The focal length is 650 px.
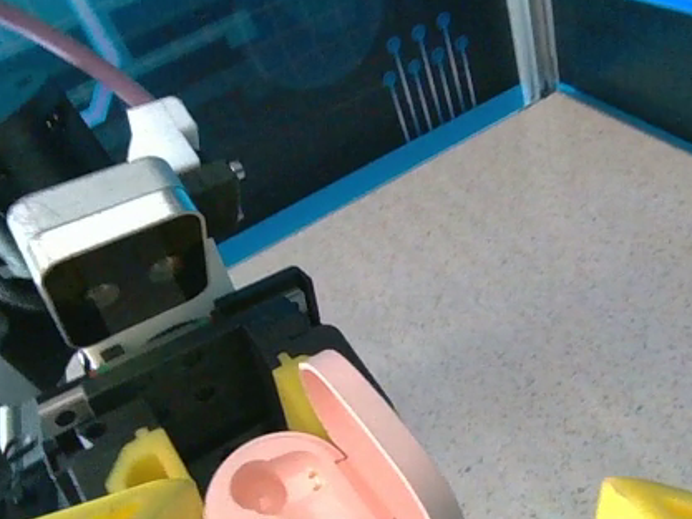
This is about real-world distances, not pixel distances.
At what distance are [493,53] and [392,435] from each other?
2.734 feet

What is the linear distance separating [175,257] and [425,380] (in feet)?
1.416

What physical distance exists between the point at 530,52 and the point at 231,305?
0.775 m

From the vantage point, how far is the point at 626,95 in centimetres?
78.8

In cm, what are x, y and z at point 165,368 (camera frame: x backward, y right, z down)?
(-20.3, -5.5, 3.4)

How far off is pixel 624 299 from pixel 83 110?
0.585 m

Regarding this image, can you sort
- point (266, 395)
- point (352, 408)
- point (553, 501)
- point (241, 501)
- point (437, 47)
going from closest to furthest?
1. point (352, 408)
2. point (241, 501)
3. point (266, 395)
4. point (553, 501)
5. point (437, 47)

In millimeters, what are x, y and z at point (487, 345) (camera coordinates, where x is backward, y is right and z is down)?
(-582, 128, 78)

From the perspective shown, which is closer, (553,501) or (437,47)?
(553,501)

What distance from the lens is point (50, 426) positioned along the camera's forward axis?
0.201 m

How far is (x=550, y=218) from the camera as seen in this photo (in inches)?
26.92

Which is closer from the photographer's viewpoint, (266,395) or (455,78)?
(266,395)

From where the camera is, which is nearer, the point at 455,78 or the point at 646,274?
the point at 646,274

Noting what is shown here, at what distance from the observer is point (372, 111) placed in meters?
0.856

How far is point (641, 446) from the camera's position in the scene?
1.529ft

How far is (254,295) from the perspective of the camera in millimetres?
228

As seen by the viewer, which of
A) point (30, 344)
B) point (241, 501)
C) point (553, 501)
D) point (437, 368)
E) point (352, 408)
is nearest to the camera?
point (352, 408)

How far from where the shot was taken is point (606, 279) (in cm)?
59.6

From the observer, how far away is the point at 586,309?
22.72 inches

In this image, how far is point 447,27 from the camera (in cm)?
83.9

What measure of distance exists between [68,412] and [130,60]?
1.930ft

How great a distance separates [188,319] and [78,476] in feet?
0.202

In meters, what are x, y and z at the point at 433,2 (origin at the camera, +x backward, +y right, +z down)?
(-0.815, 0.111, -0.324)
